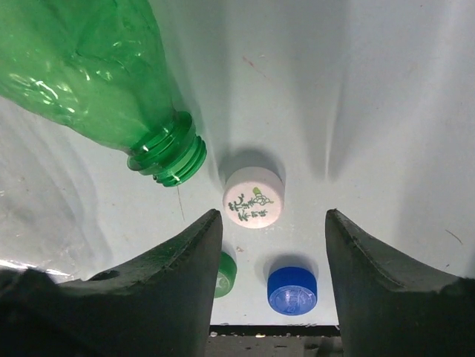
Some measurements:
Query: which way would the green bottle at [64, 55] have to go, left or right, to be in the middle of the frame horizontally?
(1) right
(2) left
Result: 1
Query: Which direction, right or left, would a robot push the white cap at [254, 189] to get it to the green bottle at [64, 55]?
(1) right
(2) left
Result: 2
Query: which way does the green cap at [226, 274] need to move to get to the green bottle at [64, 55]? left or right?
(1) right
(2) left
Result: 2
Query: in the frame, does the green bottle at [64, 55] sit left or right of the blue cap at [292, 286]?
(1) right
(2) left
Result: 2
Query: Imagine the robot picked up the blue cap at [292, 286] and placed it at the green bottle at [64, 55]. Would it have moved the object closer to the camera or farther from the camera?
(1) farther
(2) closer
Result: 2
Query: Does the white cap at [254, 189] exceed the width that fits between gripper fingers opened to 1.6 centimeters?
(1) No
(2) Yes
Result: 2
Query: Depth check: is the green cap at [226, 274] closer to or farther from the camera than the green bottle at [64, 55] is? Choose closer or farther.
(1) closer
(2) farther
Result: 2
